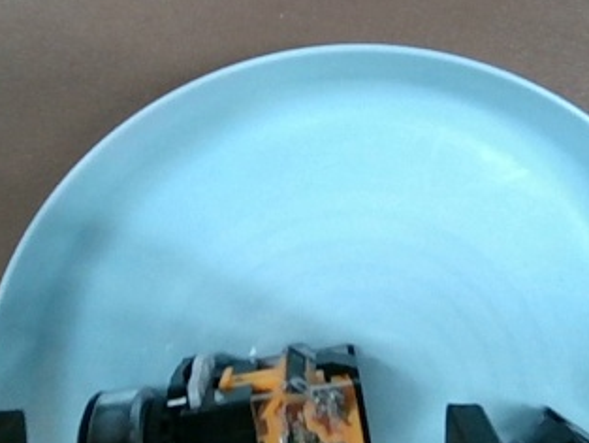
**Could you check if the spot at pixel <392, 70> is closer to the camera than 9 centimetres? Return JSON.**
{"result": false}

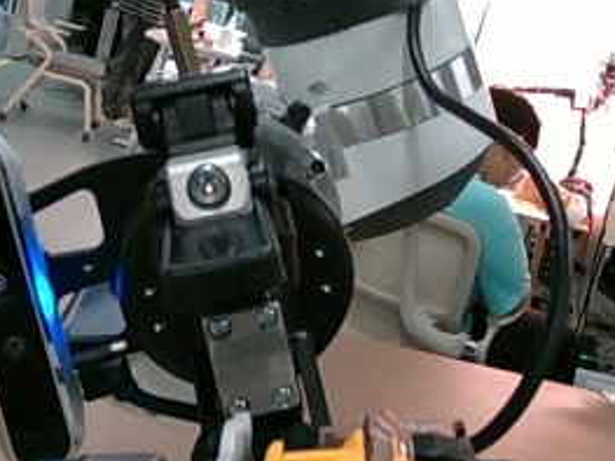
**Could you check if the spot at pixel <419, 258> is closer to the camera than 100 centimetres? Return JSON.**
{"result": false}

